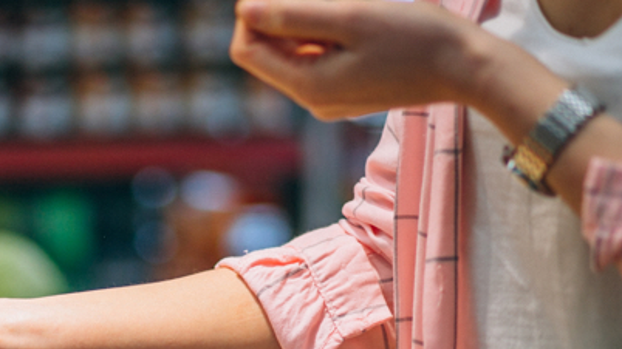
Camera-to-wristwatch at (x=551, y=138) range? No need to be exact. 771 mm.
